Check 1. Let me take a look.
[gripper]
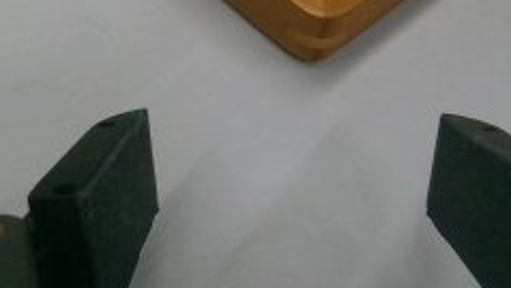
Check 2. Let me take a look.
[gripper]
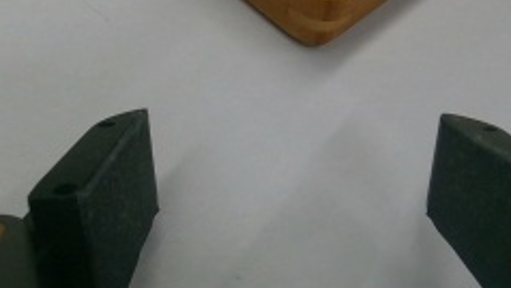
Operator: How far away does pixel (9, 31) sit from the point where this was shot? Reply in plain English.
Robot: Roughly 13.4 centimeters.
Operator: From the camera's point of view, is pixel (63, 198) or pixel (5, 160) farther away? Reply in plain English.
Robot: pixel (5, 160)
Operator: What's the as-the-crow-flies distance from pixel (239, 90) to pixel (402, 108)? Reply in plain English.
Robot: It comes to 4.8 centimeters.
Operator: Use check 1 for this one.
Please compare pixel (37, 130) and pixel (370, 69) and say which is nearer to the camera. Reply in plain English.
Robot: Should be pixel (37, 130).
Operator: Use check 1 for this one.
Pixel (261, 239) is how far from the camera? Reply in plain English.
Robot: Roughly 11.7 centimeters from the viewpoint.
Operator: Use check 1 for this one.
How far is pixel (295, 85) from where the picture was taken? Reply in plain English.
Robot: Roughly 14.3 centimeters.
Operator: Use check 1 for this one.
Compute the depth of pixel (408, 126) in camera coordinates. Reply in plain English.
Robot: Estimated at 13.9 centimeters.
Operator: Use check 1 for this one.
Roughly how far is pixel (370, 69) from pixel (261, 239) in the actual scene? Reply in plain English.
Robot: Looks like 6.7 centimeters.
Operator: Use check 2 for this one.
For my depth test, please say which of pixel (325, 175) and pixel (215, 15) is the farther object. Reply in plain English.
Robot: It would be pixel (215, 15).
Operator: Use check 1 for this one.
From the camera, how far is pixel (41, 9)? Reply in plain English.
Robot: It's about 14.8 centimeters away.
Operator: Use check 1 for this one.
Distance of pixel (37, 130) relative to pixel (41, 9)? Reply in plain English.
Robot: Somewhere around 4.5 centimeters.
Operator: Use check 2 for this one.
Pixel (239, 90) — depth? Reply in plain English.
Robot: Its depth is about 13.3 centimeters.
